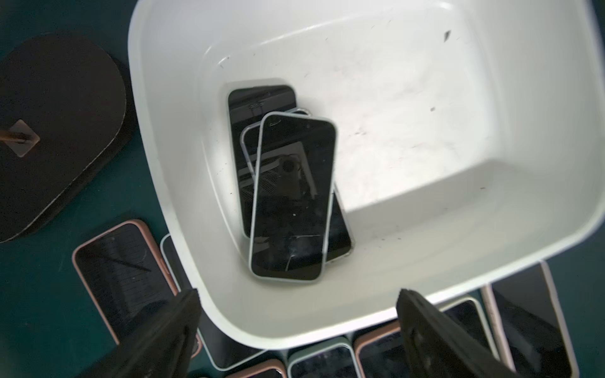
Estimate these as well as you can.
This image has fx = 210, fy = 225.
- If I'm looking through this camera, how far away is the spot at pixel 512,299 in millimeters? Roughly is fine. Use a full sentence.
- Looking through the camera, the spot at pixel 512,299 is about 240 millimeters away.
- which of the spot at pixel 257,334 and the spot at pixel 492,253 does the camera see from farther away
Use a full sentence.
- Of the pair the spot at pixel 257,334 and the spot at pixel 492,253, the one farther out is the spot at pixel 492,253.
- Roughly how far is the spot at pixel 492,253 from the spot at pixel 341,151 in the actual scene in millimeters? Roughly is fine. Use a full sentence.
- The Euclidean distance from the spot at pixel 492,253 to the spot at pixel 341,151 measures 159 millimeters.
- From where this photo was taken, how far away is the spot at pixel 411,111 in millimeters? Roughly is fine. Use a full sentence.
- The distance between the lens and the spot at pixel 411,111 is 235 millimeters.
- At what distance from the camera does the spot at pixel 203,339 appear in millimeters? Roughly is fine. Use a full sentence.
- In camera coordinates, the spot at pixel 203,339 has a depth of 222 millimeters.
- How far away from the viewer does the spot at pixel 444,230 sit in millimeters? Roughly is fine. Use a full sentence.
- The camera is separated from the spot at pixel 444,230 by 237 millimeters.
